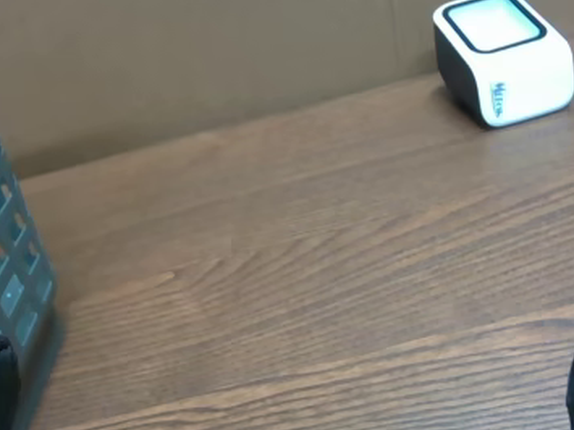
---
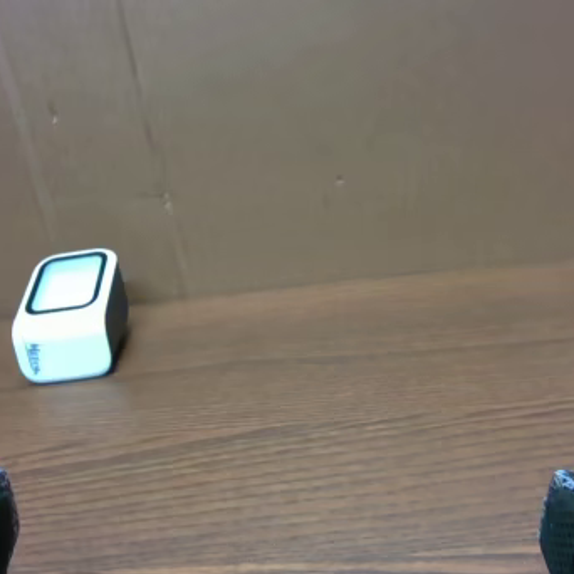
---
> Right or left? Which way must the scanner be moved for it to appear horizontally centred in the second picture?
right
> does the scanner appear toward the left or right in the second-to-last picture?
right
